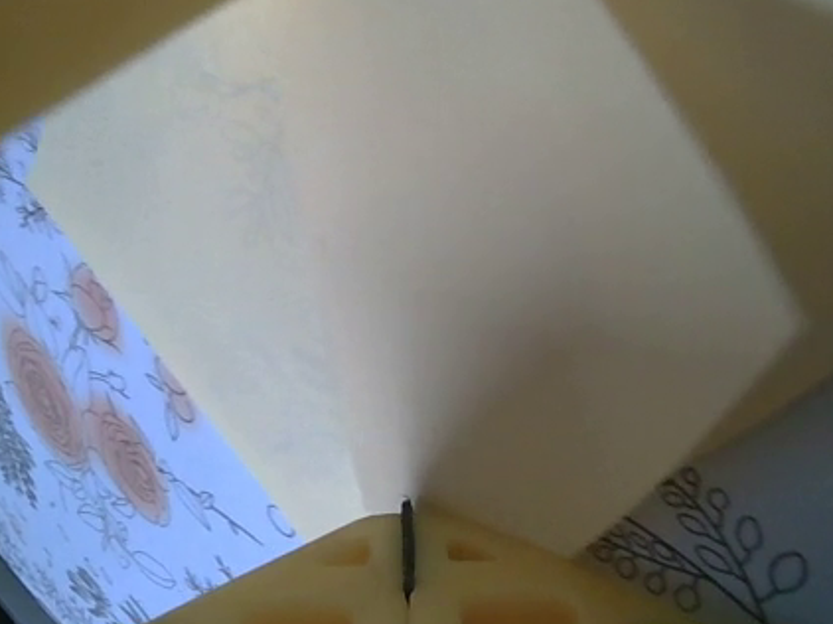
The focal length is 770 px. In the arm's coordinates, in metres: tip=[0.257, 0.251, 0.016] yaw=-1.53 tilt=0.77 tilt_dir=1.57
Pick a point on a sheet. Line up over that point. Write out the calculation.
Sheet: at (512, 299)
Going straight down, the gripper lands at: (437, 528)
Error right in the picture ≈ 0.010 m
Error up in the picture ≈ 0.036 m
Picture right, in the arm's axes = (cos(yaw), sin(yaw)) = (cos(-1.53), sin(-1.53)) = (0.041, -0.999)
Picture up, in the arm's axes = (-sin(yaw), cos(yaw)) = (0.999, 0.041)
Move = error right × picture right + error up × picture up = 0.010 × (0.041, -0.999) + 0.036 × (0.999, 0.041) = (0.036, -0.009) m
Goal = tip + move = (0.257, 0.251) + (0.036, -0.009) = (0.293, 0.242) m
Distance to move = √(0.036² + (-0.009)²) = 0.037 m
Already lined up (within 0.02 m)? 0.037 ≥ 0.02, so no
